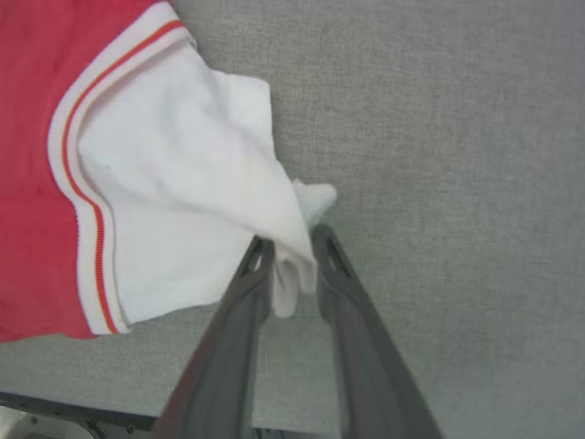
Given point 505,325 and point 258,91, return the one closer to the camera.
A) point 258,91
B) point 505,325
Answer: A) point 258,91
How far does point 227,86 lie from the point of view of this shot?
A) 5 in
B) 10 in
Answer: A) 5 in
How much distance separates the camera from point 188,124?
A) 2 in
B) 5 in
Answer: B) 5 in
Guess how far point 372,215 is from the lens.
A) 5 in
B) 9 in
Answer: A) 5 in
How far away does point 361,44 sit from the point where this was shot?
A) 5 in
B) 9 in
C) 3 in
D) 2 in
Answer: A) 5 in
How far off is point 290,141 from whoever took this picture?
A) 2 in
B) 12 in
C) 5 in
D) 25 in
Answer: C) 5 in
